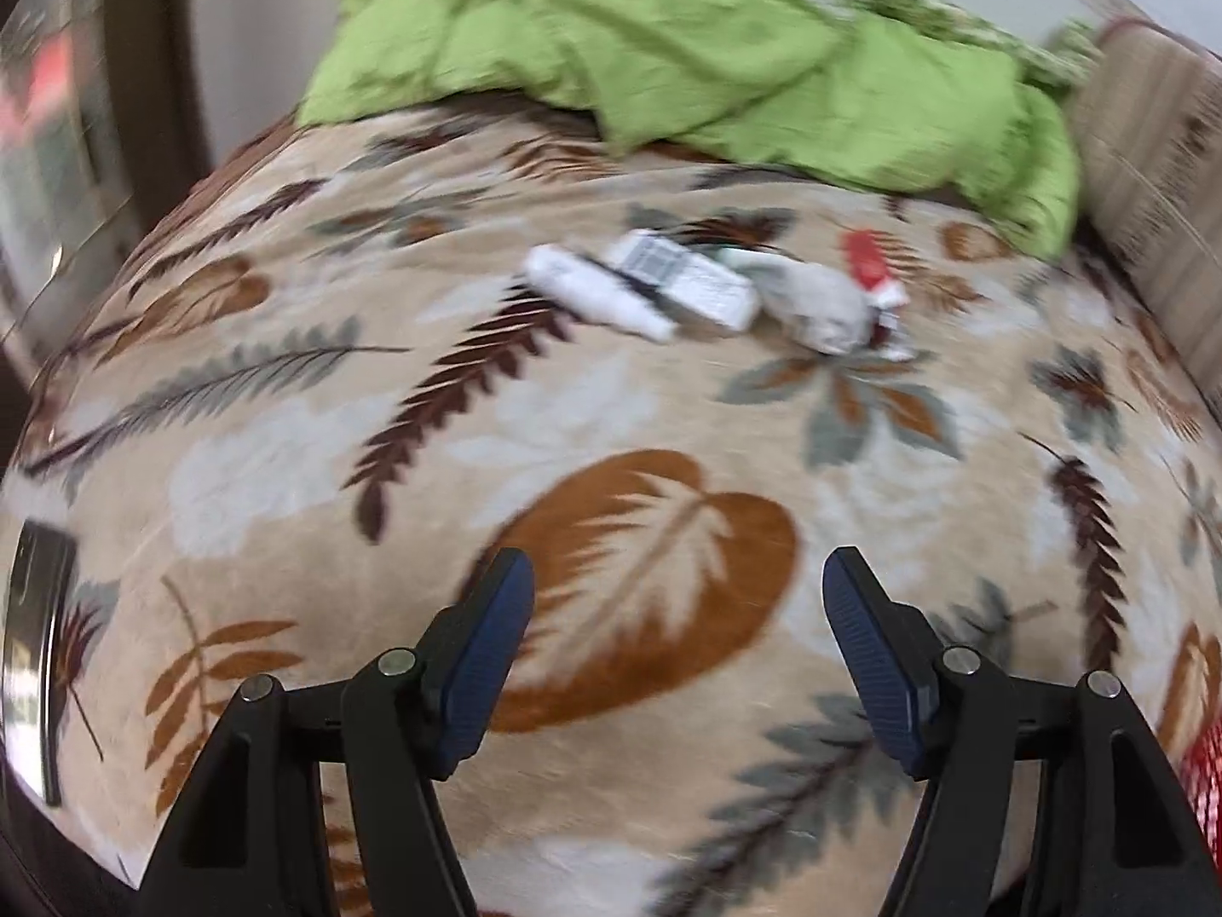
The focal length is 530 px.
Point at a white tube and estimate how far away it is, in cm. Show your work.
Position in the image: (589, 295)
Opposite edges: (584, 322), (614, 274)
Span in pixels = sqrt((614 - 584)^2 + (322 - 274)^2) = 57 px
Actual span ≈ 3.4 cm
Distance = focal length * actual span / span in pixels = 530 * 3.4 / 57 = 31.6 cm
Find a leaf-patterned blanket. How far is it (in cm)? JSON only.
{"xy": [648, 533], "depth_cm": 22.0}
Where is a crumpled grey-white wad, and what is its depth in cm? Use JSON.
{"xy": [819, 312], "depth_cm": 29.5}
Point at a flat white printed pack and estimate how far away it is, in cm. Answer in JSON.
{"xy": [683, 278], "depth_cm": 30.8}
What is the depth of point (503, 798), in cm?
13.6
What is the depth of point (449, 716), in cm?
6.6
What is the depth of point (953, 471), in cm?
28.0
